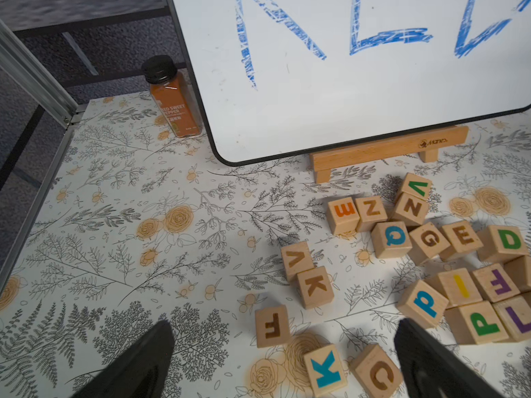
Toward which side of the frame must the plain-wood letter block @ (375, 369) be moved to get to the cube @ (504, 246)? Say left or right.
Answer: right
Are my jaws positioned on the left of the wooden stand @ (429, 141)? (yes/no)
Answer: Yes
is the plain-wood letter block @ (375, 369) down or up from the cube @ (504, 246) in the frame
Answer: down
Based on this camera view, which vertical direction (down or up) decreases the gripper's distance from the wooden stand @ (429, 141)?
Answer: up
Would going 8 cm forward leave the gripper's fingertips short of the plain-wood letter block @ (375, 369)? (yes/no)
Answer: No
